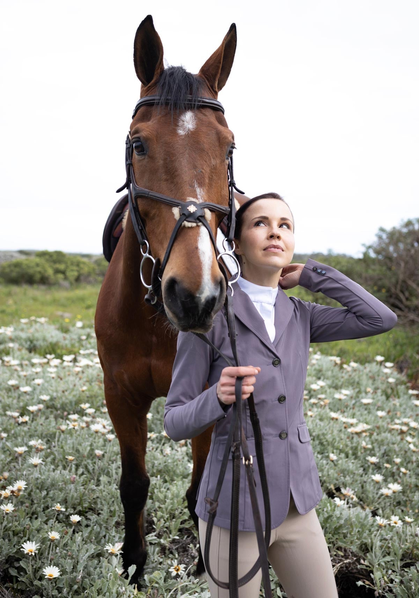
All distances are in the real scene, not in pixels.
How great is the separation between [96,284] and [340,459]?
1280cm

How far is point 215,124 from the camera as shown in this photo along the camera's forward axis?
5.82 ft

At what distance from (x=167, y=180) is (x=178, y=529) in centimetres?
251

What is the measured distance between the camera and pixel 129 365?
2422 mm

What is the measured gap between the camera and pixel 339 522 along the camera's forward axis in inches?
114

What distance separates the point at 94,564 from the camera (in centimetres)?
242

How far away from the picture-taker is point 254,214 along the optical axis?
175cm

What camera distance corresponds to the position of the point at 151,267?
6.61ft

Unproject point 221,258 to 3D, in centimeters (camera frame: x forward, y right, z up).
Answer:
(212, 5, 19)

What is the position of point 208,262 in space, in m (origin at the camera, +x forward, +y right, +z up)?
(1.41, 0.00, 0.11)

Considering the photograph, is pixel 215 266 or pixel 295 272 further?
pixel 295 272

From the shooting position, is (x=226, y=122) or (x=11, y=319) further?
(x=11, y=319)

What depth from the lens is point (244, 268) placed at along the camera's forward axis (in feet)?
5.99

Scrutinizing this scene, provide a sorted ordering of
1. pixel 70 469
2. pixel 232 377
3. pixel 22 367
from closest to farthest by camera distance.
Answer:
pixel 232 377
pixel 70 469
pixel 22 367

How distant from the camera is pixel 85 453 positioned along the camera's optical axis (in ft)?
11.7

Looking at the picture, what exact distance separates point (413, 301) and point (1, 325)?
25.4ft

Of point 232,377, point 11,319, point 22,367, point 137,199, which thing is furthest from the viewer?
point 11,319

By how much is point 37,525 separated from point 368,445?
289 centimetres

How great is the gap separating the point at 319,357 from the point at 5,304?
833 centimetres

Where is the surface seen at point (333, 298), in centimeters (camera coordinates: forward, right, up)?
(187, 51, 0)

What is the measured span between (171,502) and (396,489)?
1611 mm

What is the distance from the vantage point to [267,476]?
1553mm

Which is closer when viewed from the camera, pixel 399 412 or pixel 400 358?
pixel 399 412
